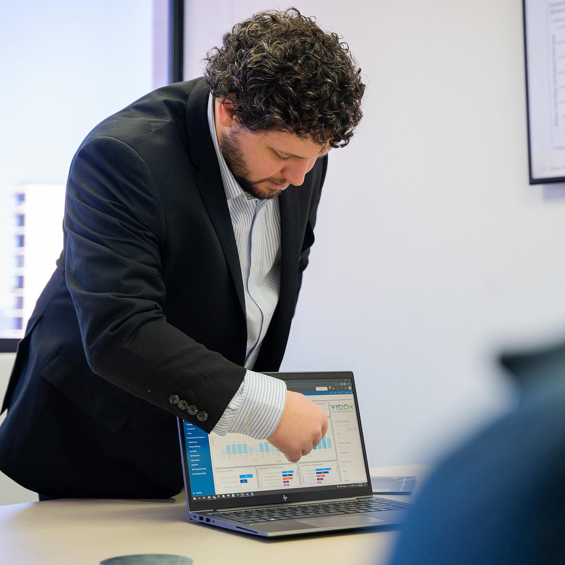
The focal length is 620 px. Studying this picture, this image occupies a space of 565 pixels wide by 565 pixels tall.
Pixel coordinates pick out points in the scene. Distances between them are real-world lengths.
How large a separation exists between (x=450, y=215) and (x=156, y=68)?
1.41 meters

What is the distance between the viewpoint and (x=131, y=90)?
8.33 feet

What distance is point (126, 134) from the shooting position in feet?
3.43

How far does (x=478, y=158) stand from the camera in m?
1.93

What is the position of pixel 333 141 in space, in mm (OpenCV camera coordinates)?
(92, -256, 1125)

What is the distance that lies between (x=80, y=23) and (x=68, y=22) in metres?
0.05

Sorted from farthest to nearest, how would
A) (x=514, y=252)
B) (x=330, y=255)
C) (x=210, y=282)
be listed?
(x=330, y=255)
(x=514, y=252)
(x=210, y=282)

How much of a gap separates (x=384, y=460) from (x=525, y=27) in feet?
4.66

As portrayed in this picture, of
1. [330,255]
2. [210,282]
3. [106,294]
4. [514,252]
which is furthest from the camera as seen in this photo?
[330,255]

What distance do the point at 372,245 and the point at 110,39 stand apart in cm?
137

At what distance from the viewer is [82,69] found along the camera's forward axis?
2.41 meters

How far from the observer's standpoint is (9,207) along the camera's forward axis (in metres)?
2.17

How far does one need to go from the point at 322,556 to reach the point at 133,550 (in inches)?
9.4

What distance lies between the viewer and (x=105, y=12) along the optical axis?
249cm

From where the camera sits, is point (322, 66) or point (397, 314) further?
point (397, 314)

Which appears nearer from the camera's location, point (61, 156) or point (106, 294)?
point (106, 294)

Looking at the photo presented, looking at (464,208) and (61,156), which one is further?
(61,156)

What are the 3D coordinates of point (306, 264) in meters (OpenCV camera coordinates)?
(0.06, -0.04, 1.56)

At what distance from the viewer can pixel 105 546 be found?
799mm

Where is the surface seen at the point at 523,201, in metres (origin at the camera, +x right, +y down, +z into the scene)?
(0.72, -0.24, 1.86)

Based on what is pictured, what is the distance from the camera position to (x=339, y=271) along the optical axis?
85.9 inches

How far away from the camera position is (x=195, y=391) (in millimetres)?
892

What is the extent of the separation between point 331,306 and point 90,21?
4.88ft
